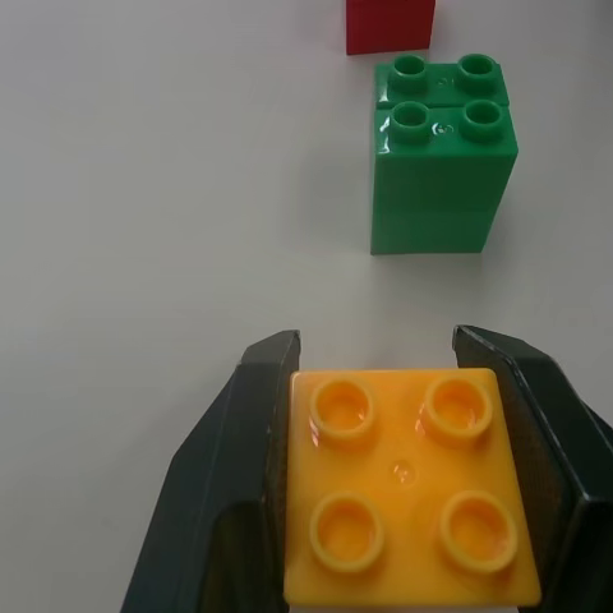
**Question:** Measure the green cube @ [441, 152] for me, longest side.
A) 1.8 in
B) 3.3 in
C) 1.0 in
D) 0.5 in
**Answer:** A

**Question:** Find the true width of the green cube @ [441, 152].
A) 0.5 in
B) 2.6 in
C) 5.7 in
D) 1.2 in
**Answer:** D

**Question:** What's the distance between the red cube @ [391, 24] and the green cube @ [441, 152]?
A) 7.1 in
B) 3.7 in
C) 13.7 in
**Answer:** B

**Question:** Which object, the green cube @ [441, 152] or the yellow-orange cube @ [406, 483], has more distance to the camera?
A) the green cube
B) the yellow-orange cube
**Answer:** A

